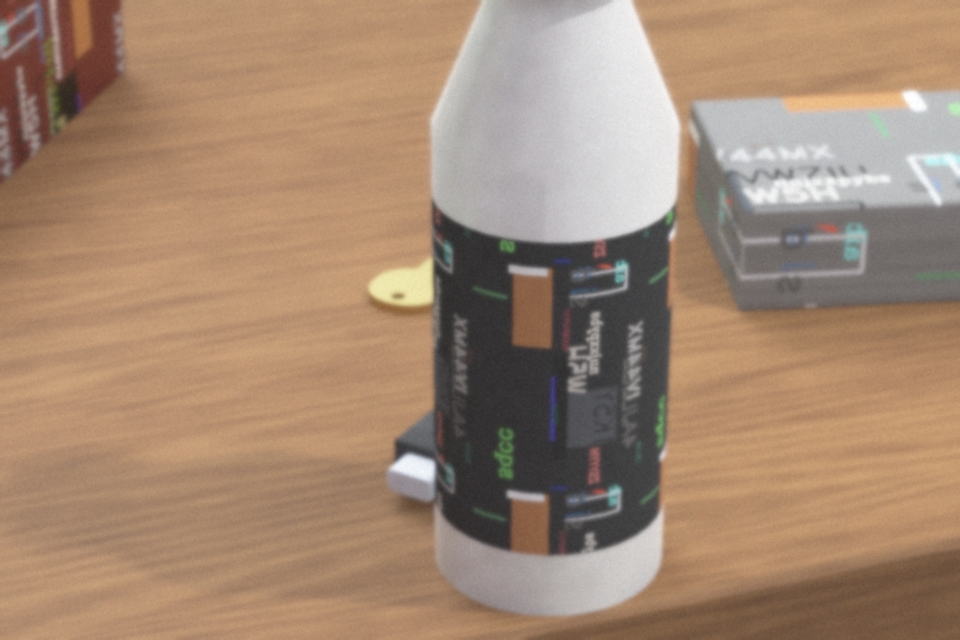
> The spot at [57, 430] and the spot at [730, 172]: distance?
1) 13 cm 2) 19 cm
2)
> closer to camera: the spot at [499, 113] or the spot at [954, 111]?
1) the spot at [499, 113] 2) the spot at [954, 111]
1)
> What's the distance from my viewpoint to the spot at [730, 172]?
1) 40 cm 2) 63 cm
2)
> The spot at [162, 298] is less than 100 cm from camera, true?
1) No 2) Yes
2)
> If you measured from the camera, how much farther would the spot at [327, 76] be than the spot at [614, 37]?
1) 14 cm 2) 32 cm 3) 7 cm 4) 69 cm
2)
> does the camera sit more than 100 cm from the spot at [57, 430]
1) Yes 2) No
2)
